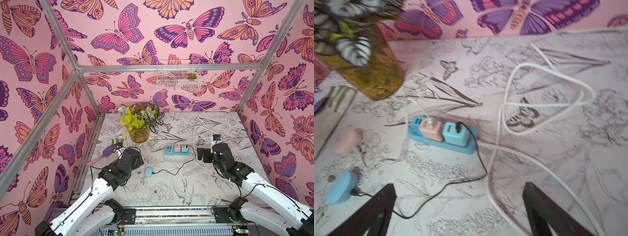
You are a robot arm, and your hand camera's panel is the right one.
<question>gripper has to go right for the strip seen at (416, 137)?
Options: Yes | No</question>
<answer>No</answer>
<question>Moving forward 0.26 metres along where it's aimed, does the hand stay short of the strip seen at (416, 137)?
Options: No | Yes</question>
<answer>No</answer>
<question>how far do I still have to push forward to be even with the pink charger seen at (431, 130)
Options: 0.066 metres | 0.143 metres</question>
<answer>0.143 metres</answer>
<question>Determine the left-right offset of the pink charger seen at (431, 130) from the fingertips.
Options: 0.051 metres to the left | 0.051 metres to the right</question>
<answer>0.051 metres to the left</answer>
